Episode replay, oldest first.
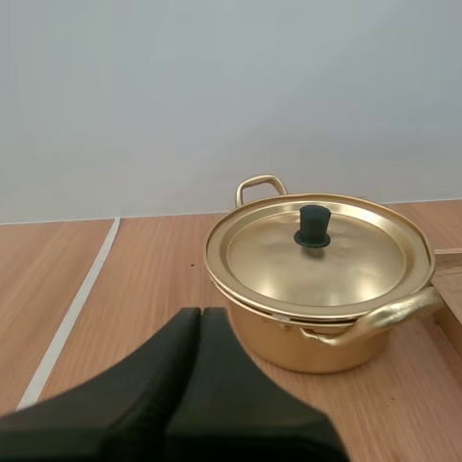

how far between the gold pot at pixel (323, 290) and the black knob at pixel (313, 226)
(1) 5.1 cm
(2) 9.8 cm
(1)
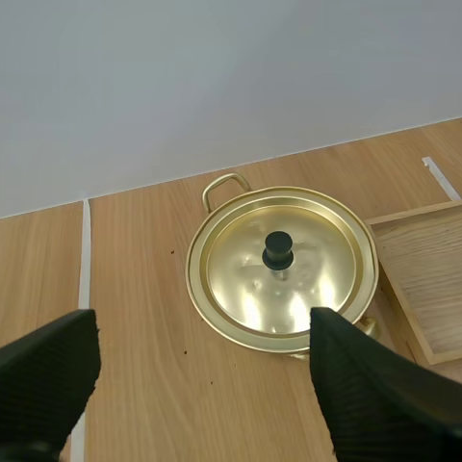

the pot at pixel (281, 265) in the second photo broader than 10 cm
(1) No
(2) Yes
(2)
